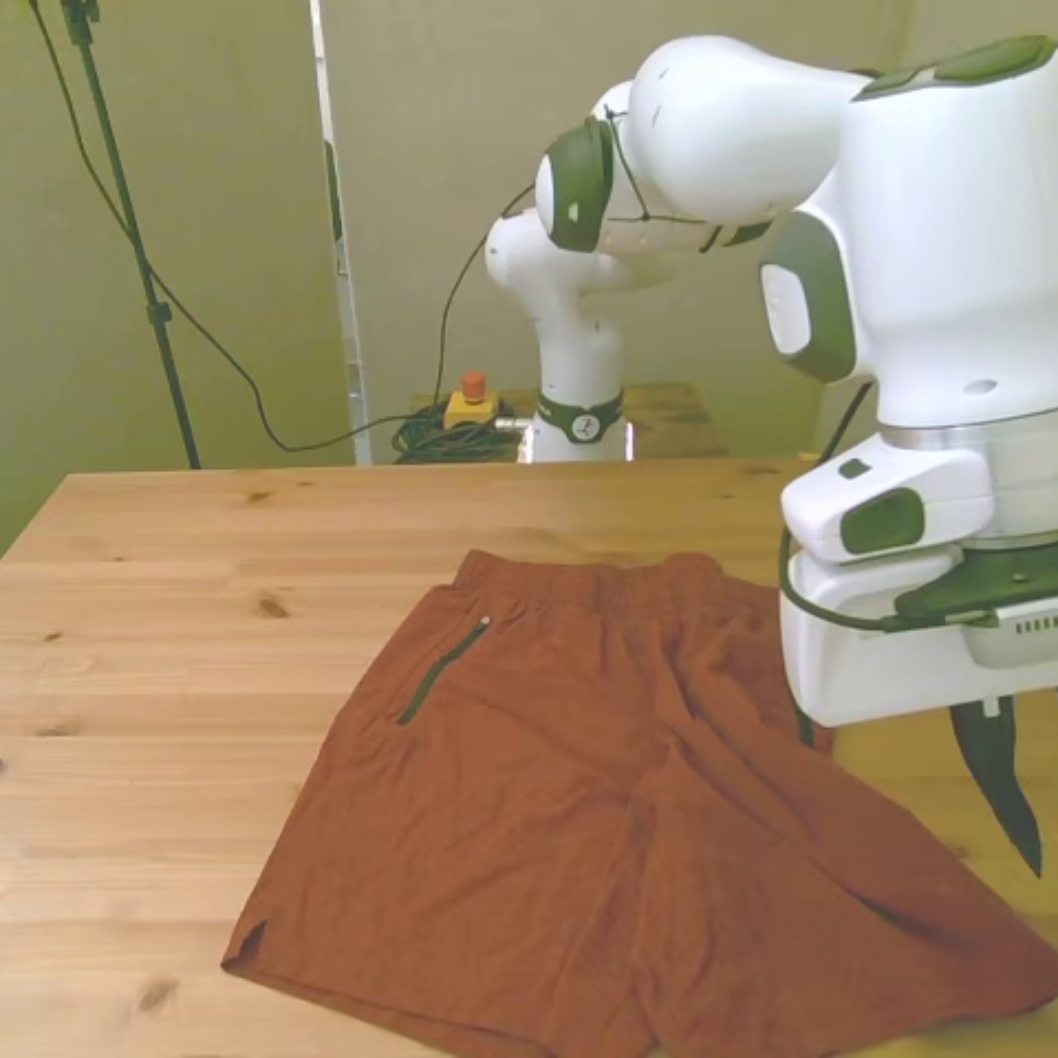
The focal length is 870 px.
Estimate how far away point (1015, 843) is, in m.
0.40
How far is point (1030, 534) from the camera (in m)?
0.33
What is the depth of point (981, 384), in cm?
31.8
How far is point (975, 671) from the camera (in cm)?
36.4
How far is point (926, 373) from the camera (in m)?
0.33
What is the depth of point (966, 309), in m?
0.31
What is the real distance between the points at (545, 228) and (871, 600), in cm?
49.9
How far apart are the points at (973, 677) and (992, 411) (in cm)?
11.8
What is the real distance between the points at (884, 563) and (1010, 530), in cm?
4.4
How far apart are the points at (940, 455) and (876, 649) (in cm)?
8.7
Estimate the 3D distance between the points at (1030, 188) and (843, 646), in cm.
18.4
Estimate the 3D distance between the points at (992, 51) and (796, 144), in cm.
25.2
